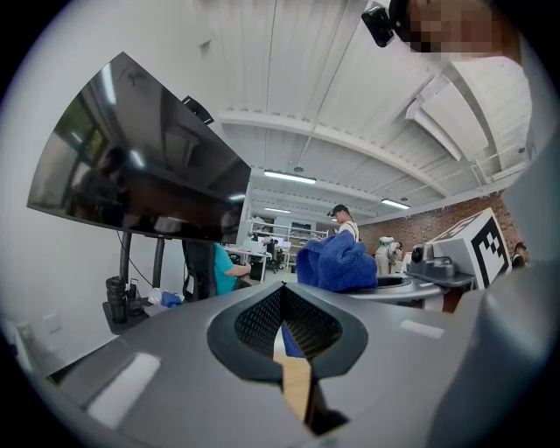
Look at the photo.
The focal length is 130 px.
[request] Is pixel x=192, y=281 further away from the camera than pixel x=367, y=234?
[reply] no
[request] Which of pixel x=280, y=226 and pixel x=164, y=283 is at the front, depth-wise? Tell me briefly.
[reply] Closer: pixel x=164, y=283
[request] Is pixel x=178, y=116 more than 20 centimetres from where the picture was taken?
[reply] yes
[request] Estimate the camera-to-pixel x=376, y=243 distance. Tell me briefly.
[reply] 414 centimetres or so.
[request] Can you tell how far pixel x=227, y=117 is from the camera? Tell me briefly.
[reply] 168 centimetres, roughly.
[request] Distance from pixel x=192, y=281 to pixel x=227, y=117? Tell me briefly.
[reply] I'd say 227 centimetres.
